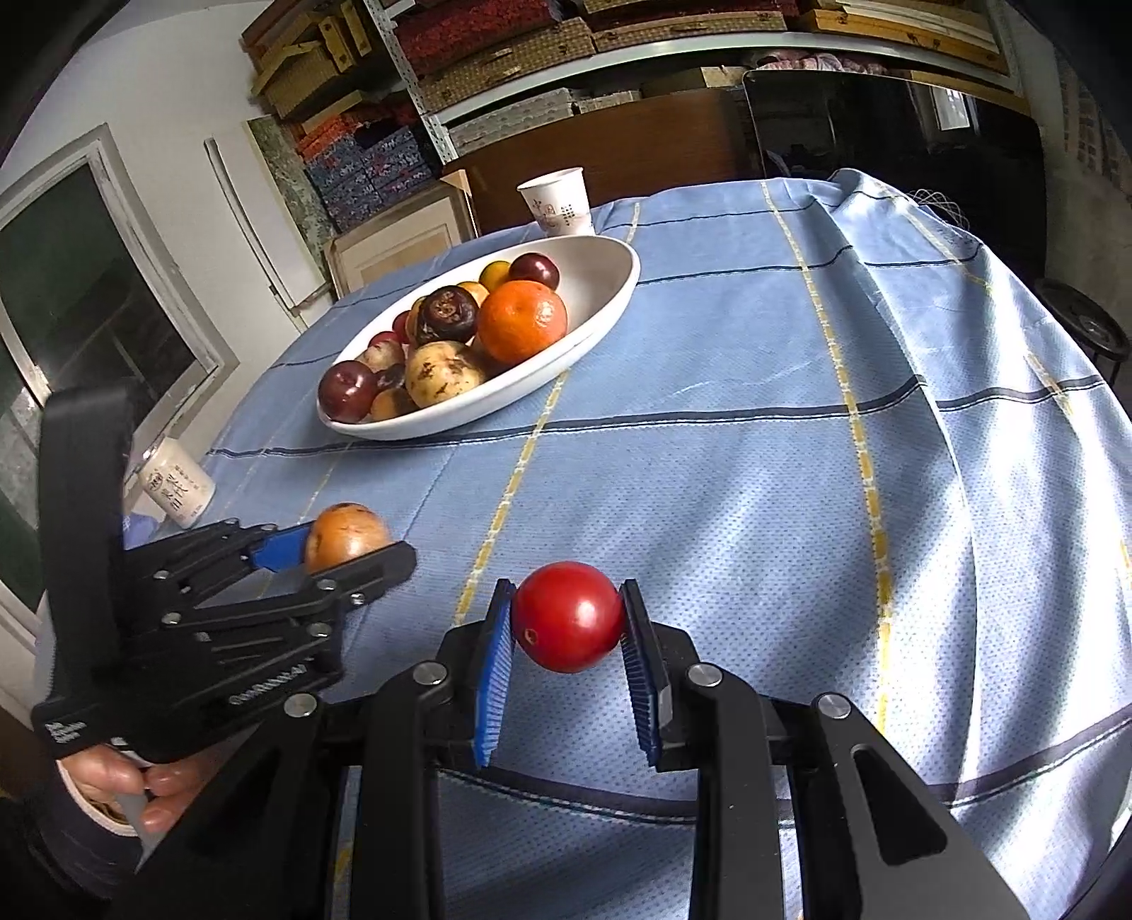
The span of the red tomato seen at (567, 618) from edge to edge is 1.1 inches.
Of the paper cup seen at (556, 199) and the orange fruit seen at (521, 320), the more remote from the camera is the paper cup.
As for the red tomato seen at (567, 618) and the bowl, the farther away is the bowl.
